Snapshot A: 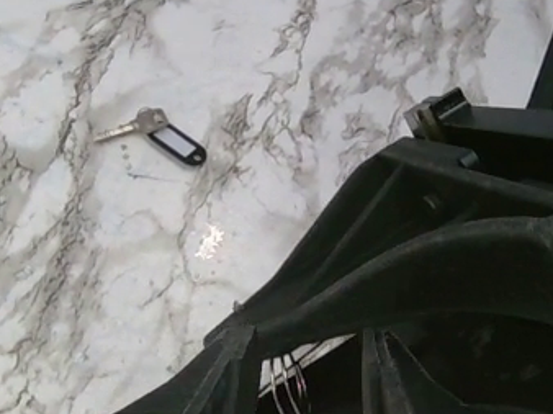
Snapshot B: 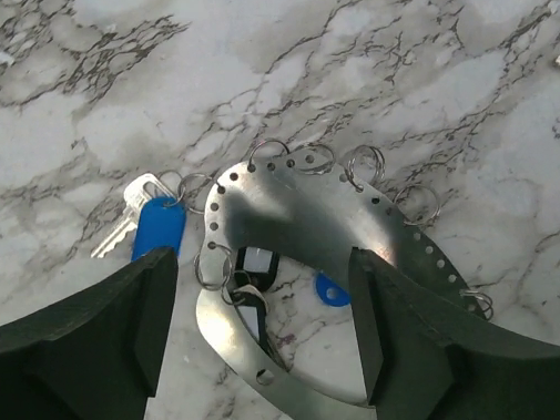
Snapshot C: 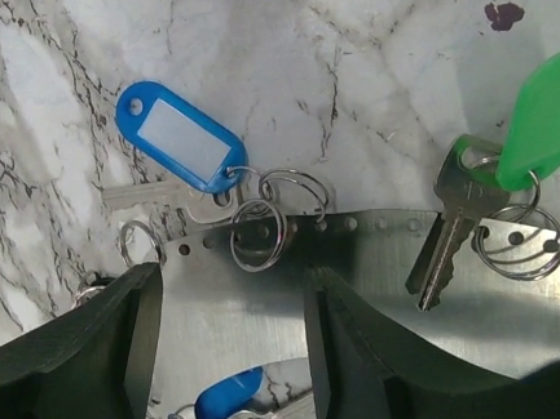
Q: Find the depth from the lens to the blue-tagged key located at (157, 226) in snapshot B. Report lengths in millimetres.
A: The depth is 220 mm.
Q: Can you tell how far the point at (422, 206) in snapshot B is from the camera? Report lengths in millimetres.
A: Roughly 228 mm from the viewpoint.
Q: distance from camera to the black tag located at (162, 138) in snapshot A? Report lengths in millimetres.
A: It's 482 mm away.
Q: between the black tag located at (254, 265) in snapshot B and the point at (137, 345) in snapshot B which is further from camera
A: I'd go with the black tag located at (254, 265) in snapshot B.
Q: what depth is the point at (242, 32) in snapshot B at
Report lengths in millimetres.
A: 217 mm from the camera.
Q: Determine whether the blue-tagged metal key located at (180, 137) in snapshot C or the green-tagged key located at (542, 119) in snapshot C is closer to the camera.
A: I'd say the green-tagged key.
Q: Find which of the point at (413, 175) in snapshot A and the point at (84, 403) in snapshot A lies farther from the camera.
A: the point at (84, 403) in snapshot A
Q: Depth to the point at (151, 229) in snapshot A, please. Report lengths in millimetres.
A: Around 456 mm.
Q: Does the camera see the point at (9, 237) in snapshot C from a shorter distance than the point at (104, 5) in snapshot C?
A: nope
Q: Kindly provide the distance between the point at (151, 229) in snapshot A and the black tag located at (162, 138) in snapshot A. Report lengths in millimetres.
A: About 70 mm apart.
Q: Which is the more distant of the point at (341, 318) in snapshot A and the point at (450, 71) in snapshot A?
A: The more distant is the point at (450, 71) in snapshot A.
